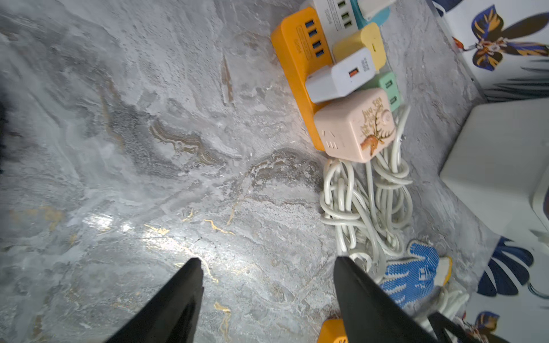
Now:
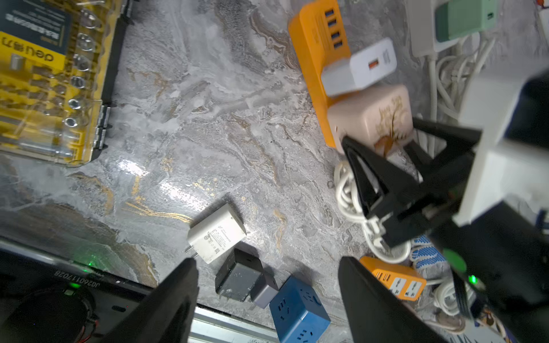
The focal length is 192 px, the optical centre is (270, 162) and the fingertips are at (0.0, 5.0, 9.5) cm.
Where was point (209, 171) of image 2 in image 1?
[129, 287]
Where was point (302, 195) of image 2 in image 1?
[245, 280]
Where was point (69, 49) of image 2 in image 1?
out of view
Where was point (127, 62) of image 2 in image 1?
[7, 204]
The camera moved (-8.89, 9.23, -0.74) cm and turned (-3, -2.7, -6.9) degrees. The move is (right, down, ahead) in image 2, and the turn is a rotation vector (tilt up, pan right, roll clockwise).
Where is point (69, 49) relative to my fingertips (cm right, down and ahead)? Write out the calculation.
In image 1: out of view, so can't triangulate
Estimated depth ≈ 15.1 cm
Right of the camera ≈ -15.8 cm
Down from the camera ≈ -8.3 cm
Offset = (right, down, depth) - fingertips = (-15.8, -8.3, 15.1) - (0.0, 5.0, 9.5) = (-15.8, -13.3, 5.6) cm
Between the fingers? no
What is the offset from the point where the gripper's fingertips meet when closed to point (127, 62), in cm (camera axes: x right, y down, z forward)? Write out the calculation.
In image 1: (7, 204)
Lens distortion: small, but non-square pixels can throw off triangulation
Estimated depth ≈ 19.3 cm
Right of the camera ≈ -14.3 cm
Down from the camera ≈ -9.4 cm
Offset = (right, down, depth) - fingertips = (-14.3, -9.4, 19.3) - (0.0, 5.0, 9.5) = (-14.3, -14.4, 9.8) cm
Between the fingers? no
